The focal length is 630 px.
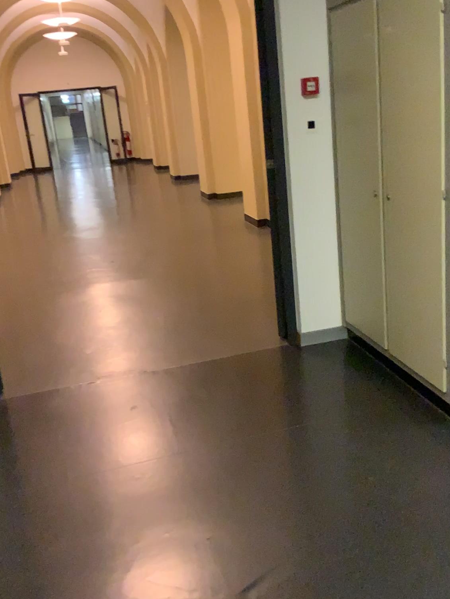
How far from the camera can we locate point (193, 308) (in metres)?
4.66

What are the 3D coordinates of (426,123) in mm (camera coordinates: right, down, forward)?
(809, -709, 2504)

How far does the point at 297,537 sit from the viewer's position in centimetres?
218

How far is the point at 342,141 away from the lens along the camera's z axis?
3285mm

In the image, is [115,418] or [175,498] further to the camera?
[115,418]

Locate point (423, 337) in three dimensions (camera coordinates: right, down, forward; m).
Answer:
(0.89, 0.17, 2.86)

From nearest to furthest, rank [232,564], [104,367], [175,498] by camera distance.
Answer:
[232,564]
[175,498]
[104,367]

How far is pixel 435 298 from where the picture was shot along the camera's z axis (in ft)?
8.86

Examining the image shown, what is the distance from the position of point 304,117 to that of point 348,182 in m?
0.47

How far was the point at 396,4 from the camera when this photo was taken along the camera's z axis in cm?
259

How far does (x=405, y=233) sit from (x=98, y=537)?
1.77 metres

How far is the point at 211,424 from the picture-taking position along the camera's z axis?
3.00 metres

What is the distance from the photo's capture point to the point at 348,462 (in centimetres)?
257

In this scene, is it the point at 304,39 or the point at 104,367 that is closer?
the point at 304,39

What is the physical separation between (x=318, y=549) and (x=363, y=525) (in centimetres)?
19

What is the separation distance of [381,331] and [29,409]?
1863 millimetres

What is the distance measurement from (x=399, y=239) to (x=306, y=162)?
90 centimetres

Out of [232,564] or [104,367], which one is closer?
[232,564]

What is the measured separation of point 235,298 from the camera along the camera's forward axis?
15.6 feet

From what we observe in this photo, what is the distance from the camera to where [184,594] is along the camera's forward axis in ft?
6.51

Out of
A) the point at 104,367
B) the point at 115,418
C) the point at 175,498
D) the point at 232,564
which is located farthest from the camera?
the point at 104,367

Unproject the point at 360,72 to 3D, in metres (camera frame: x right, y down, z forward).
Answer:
(0.65, -1.09, 2.99)

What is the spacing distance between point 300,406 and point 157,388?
815 mm
